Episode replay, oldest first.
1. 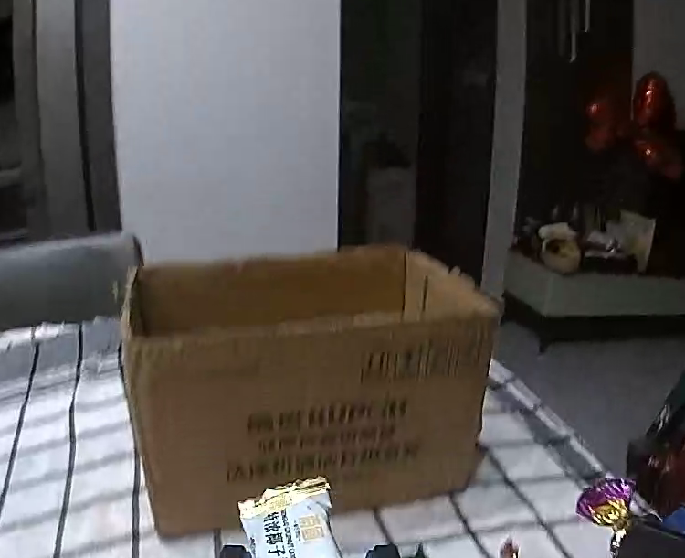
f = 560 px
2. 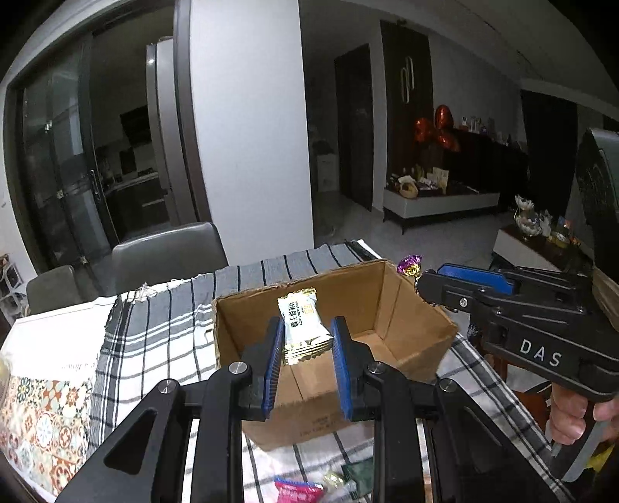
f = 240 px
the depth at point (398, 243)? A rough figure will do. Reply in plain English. Point (398, 243) sits about 2.1 metres away.
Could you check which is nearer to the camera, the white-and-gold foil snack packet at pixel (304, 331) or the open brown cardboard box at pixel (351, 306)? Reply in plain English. The nearer one is the white-and-gold foil snack packet.
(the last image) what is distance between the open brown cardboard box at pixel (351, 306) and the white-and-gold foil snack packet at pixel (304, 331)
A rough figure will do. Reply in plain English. Approximately 0.2 metres.
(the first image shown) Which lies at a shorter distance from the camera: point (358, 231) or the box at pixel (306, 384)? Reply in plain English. The box at pixel (306, 384) is closest.
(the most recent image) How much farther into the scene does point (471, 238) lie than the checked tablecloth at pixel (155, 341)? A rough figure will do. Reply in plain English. Around 1.7 metres deeper.
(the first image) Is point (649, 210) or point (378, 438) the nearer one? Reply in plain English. point (378, 438)
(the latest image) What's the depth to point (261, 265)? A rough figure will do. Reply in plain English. Approximately 0.6 metres.
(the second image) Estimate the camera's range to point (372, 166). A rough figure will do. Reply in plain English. Close to 2.5 metres.
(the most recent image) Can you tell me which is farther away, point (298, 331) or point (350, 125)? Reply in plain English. Point (350, 125).
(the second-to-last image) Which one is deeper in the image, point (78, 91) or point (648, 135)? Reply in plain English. point (648, 135)
